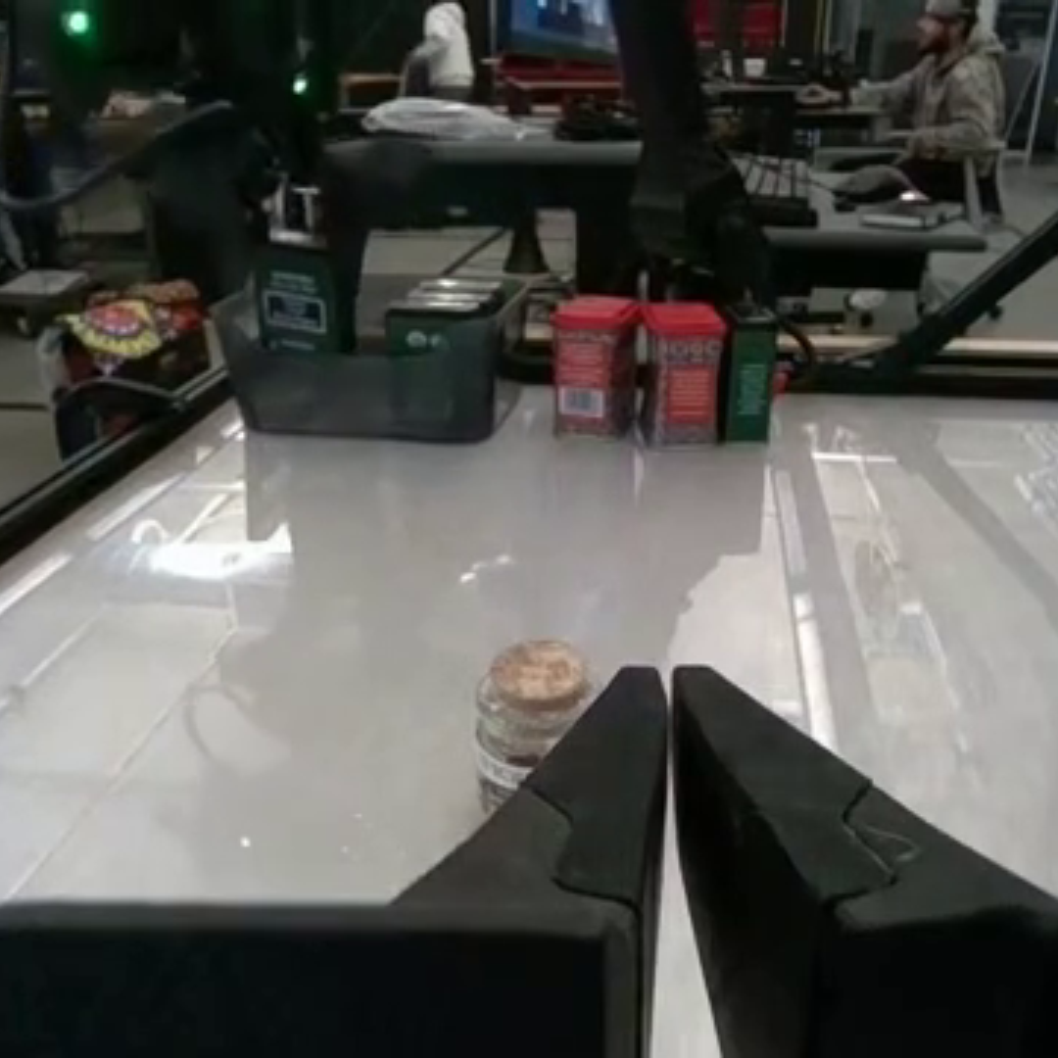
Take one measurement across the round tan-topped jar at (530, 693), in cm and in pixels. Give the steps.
True size ≈ 4.2 cm
Endpoints: (477, 752), (572, 648)
Size in the image = √((572 - 477)² + (752 - 648)²) = 141 px
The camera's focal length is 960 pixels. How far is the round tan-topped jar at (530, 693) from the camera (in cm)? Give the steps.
Distance = focal length × true size / size in the image = 960 × 4.2 / 141 = 28.6 cm
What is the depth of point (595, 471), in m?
0.588
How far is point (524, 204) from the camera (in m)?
1.117
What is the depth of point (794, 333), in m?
0.736
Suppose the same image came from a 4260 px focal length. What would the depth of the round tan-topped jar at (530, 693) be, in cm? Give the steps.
Distance = focal length × true size / size in the image = 4260 × 4.2 / 141 = 126.9 cm
